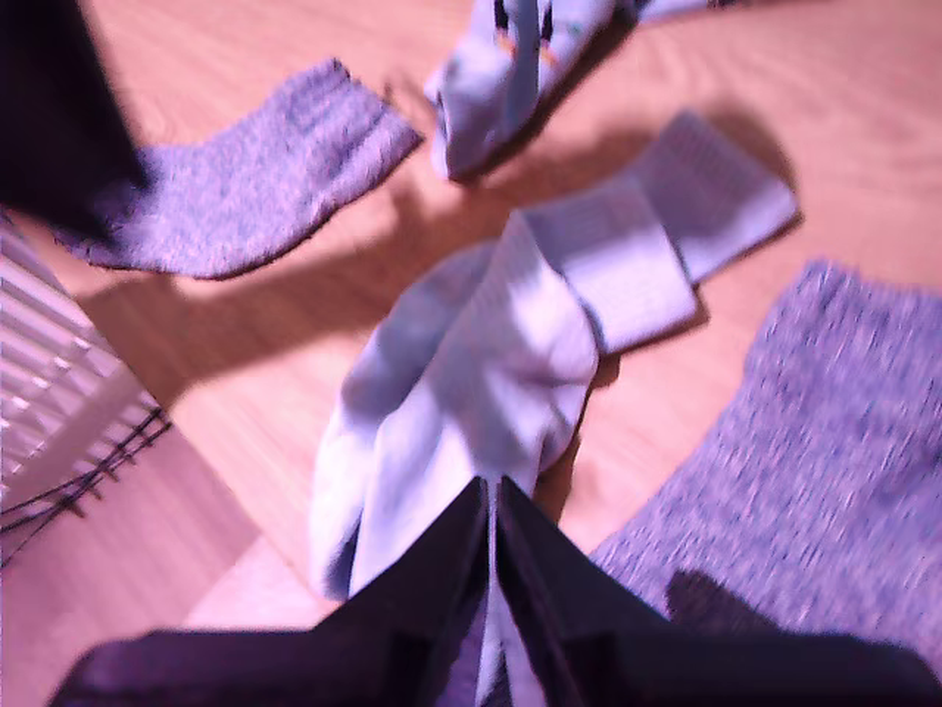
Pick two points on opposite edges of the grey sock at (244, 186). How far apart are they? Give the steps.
True size ≈ 18.7 cm
Opposite edges: (91, 262), (395, 112)
Size in the image = √((395 - 91)² + (262 - 112)²) = 339 px
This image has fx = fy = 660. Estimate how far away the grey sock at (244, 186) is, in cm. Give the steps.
Distance = focal length × true size / size in the image = 660 × 18.7 / 339 = 36.4 cm
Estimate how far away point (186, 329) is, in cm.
33.3
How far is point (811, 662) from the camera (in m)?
0.054
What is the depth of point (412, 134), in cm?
34.0
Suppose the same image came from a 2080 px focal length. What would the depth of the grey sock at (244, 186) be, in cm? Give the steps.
Distance = focal length × true size / size in the image = 2080 × 18.7 / 339 = 114.7 cm
